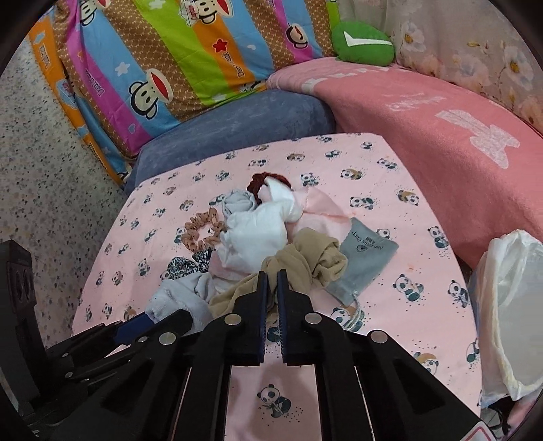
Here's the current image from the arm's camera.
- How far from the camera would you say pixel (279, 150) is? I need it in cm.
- Pixel (279, 150) sits about 41 cm away.
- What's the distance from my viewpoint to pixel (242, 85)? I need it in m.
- Roughly 0.80 m.
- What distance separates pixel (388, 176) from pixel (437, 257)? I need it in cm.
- 16 cm or so.
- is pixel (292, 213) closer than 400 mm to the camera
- Yes.
